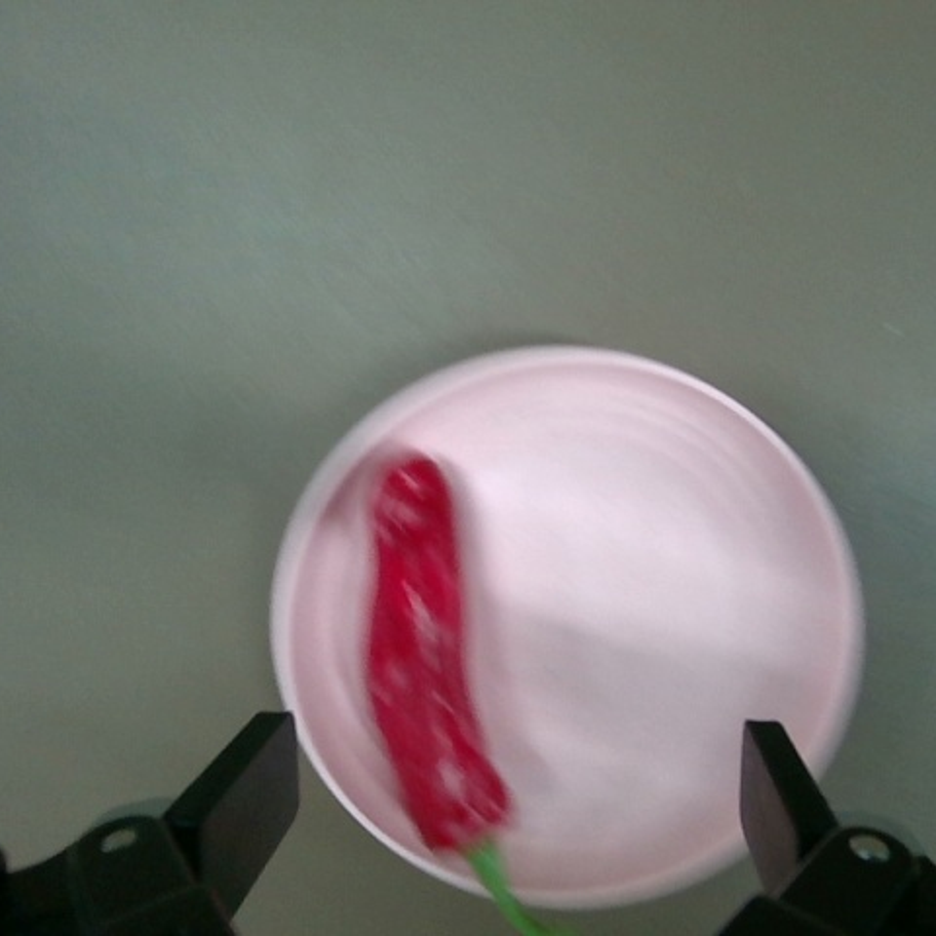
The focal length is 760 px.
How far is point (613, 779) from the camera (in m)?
0.289
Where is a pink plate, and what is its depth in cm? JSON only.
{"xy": [677, 585], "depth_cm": 28.1}
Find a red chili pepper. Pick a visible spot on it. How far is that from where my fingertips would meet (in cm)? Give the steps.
Where the fingertips would meet: pixel (520, 762), depth ≈ 16.4 cm
Red chili pepper: pixel (428, 644), depth ≈ 25.5 cm
Ahead = object depth - fingertip depth = 25.5 - 16.4 = 9.1 cm
Right of the fingertips ≈ -3.7 cm
Down from the fingertips ≈ -0.5 cm
Straight-line distance = √(ahead² + right² + down²) = √(9.1² + (-3.7)² + (-0.5)²) = 9.8 cm
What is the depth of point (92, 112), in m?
0.255
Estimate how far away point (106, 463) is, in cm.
27.3
